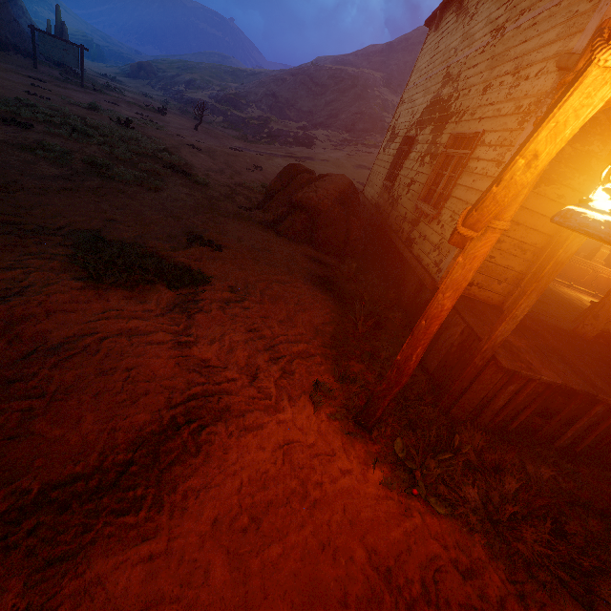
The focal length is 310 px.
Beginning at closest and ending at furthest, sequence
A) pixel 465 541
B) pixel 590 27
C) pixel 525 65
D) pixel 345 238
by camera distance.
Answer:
pixel 465 541 < pixel 590 27 < pixel 525 65 < pixel 345 238

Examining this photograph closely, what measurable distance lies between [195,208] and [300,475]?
6592 millimetres

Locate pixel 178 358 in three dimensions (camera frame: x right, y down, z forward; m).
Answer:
(-1.31, 0.55, 3.15)

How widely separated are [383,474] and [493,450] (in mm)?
1371

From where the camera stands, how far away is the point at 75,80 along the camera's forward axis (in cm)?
2175

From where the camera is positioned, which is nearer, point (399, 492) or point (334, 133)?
point (399, 492)

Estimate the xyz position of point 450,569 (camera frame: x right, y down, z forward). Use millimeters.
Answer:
(1087, 1985, 2297)

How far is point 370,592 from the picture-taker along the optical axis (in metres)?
2.01

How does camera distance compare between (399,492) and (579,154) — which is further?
(579,154)

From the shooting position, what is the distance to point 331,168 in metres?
20.0

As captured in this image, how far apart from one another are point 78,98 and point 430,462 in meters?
20.9

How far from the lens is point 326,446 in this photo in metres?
2.87

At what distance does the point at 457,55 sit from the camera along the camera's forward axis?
7.42m

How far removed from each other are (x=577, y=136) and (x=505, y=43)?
2.79 m

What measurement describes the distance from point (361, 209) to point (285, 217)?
2.14 m

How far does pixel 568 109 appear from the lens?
4.09 ft

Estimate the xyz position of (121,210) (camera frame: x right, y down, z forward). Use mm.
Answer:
(-3482, -1800, 5789)

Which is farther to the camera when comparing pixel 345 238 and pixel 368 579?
pixel 345 238

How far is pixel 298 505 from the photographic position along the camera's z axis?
2.31m

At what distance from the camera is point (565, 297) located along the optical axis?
814 cm

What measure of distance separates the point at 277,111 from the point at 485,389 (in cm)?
4061

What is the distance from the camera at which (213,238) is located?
6.14 metres

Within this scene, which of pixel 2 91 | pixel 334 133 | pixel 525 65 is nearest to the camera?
pixel 525 65
